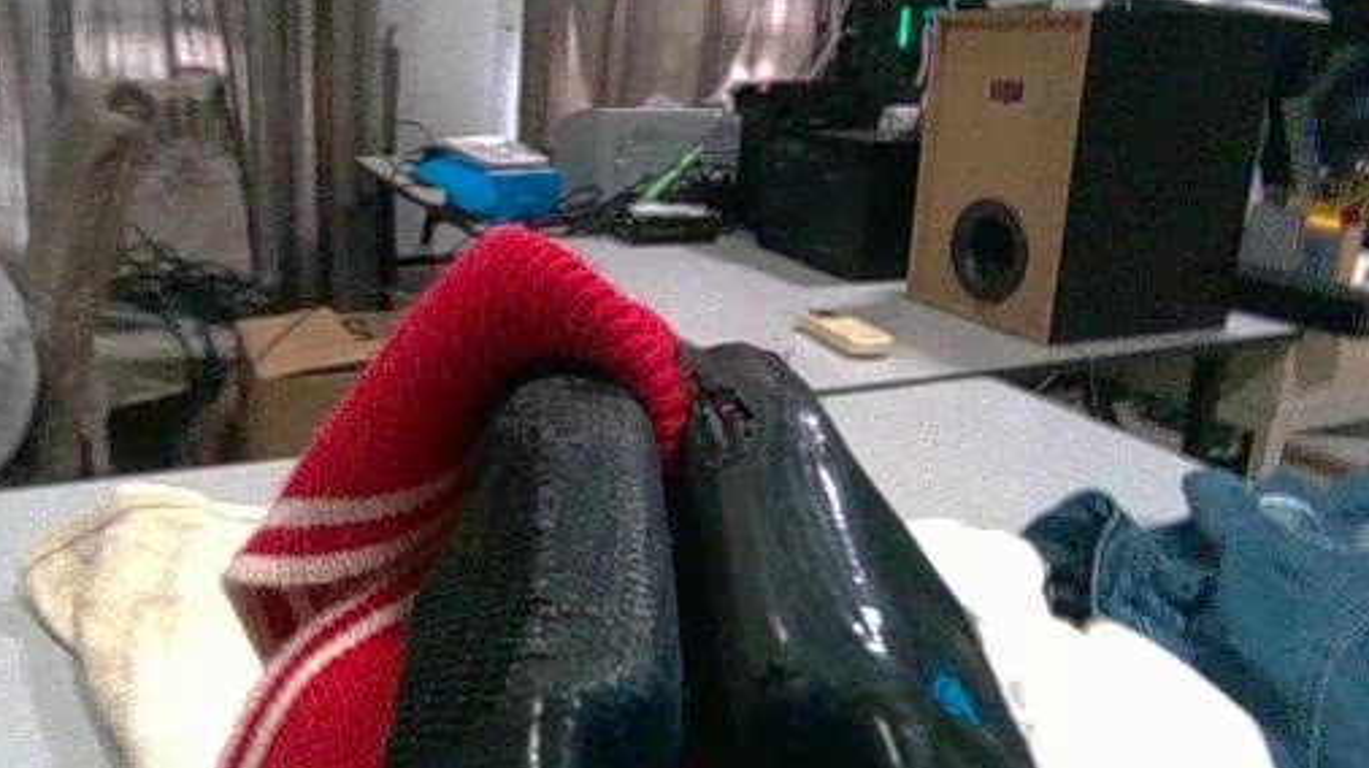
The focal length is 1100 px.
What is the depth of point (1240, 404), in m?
1.228
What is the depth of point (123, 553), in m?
0.574
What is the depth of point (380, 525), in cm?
9.2
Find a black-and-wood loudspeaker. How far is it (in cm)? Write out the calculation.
Position in the image: (1064, 171)
Opposite edges: (1066, 343), (1109, 10)
Apparent size = sqrt((1109 - 1066)^2 + (343 - 10)^2) = 336 px
Physical size ≈ 32.5 cm
Depth = focal length * physical size / apparent size = 1100 * 32.5 / 336 = 106.4 cm
